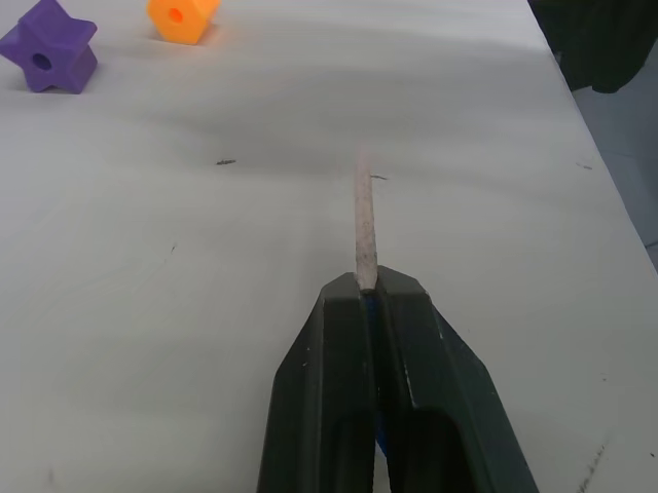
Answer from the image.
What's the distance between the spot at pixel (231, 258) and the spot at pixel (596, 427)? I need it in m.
0.115 m
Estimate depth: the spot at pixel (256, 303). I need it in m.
0.122 m
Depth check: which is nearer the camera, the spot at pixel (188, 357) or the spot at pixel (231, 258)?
the spot at pixel (188, 357)
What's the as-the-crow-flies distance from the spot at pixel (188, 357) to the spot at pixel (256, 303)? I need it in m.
0.024 m
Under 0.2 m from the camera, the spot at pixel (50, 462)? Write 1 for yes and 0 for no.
1
